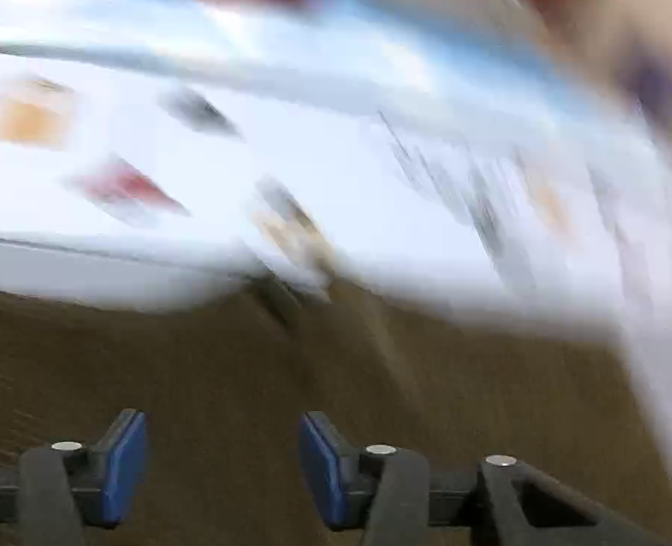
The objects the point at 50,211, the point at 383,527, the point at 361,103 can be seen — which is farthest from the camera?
the point at 361,103

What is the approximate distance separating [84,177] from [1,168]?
0.071 meters

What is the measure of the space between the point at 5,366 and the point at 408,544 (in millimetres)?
232

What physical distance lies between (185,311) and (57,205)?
0.515ft

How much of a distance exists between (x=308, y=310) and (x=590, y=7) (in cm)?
162.4

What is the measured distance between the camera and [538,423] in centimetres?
35.1

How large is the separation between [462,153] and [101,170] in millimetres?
437

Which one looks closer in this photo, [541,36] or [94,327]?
[94,327]

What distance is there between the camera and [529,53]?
1.315 metres

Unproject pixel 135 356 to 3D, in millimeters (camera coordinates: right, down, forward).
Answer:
(-101, 43, 265)

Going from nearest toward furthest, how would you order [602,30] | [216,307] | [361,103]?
[216,307]
[361,103]
[602,30]

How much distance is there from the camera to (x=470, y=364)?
36.9 cm

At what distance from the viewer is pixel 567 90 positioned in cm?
116.0

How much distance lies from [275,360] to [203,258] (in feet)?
0.375

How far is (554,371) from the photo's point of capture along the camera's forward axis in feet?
1.297

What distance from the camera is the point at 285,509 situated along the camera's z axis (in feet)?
0.805

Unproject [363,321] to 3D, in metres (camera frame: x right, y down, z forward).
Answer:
(0.018, 0.031, 0.356)

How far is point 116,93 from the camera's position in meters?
0.513

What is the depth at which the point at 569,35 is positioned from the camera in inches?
59.25

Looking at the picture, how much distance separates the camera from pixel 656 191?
2.959 ft

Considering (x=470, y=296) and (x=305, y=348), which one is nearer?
(x=305, y=348)

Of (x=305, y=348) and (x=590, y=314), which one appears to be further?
(x=590, y=314)

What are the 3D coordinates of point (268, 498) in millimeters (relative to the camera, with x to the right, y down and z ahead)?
(-29, 107, 247)
